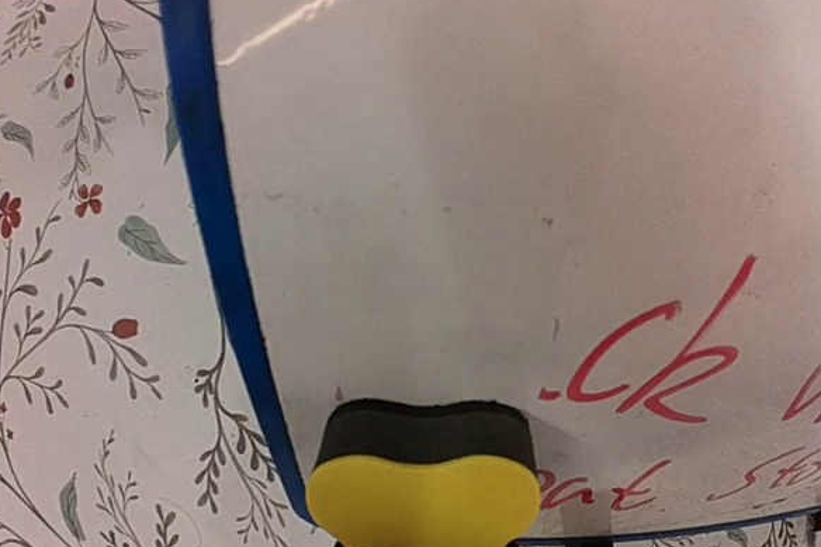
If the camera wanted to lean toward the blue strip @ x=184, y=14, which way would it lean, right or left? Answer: left
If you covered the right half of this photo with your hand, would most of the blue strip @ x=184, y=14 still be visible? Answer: yes
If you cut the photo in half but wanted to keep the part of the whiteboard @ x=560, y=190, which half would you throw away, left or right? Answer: left
